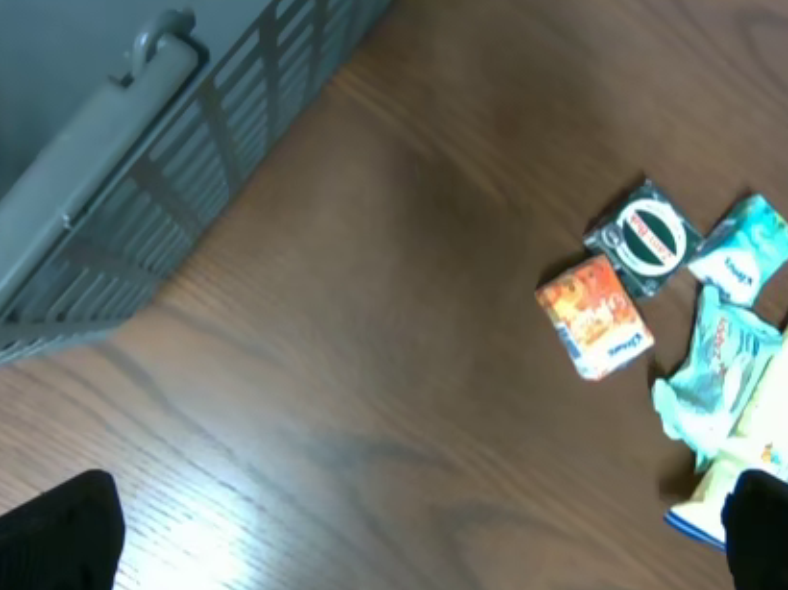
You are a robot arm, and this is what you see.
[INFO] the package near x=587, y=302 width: 0.055 m
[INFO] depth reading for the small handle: 0.160 m
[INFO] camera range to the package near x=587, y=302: 0.430 m
